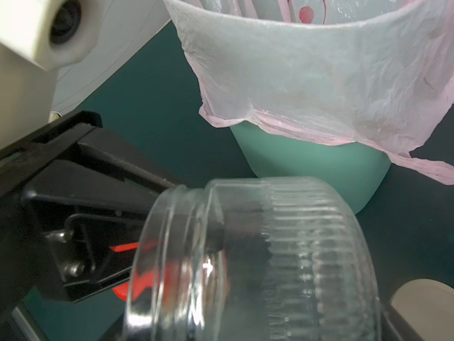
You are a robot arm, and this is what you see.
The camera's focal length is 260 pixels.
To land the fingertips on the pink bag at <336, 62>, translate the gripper 4.1 centimeters right, 6.8 centimeters up and 8.0 centimeters forward.
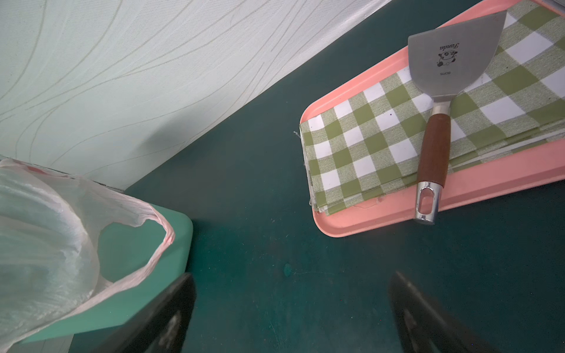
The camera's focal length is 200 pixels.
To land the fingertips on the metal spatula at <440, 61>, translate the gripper 18.2 centimeters right, 9.3 centimeters up and 21.2 centimeters forward.
